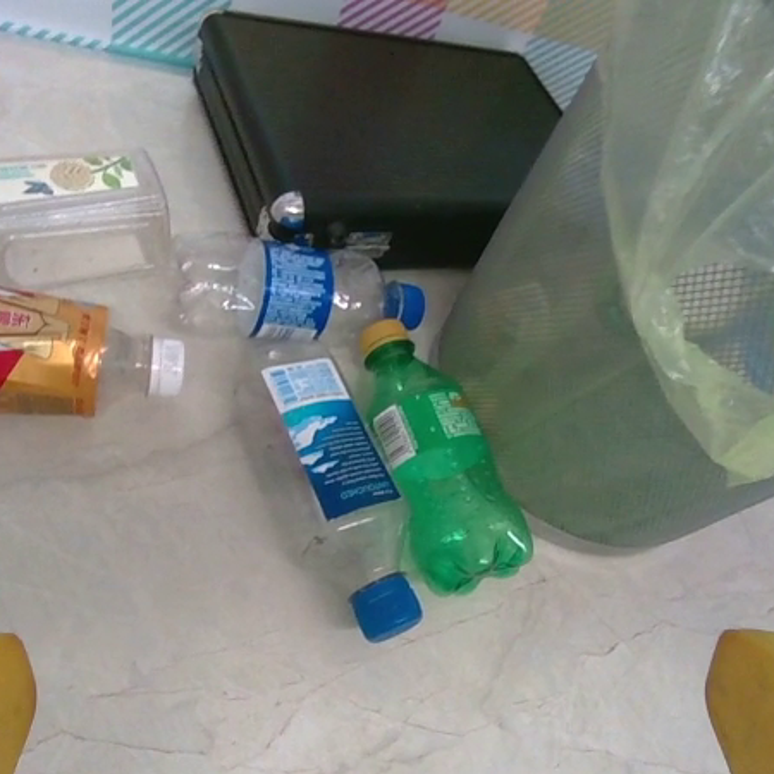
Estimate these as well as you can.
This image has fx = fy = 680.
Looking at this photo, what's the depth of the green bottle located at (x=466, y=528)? 336 mm.
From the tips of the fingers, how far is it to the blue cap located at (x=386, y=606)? 225 mm.
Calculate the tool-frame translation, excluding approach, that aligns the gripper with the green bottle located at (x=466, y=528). 51 mm right, 126 mm down.
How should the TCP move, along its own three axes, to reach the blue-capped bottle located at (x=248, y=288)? 63 mm left, 28 mm down, 297 mm forward.
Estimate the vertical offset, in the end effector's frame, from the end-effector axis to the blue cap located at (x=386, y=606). 144 mm down.
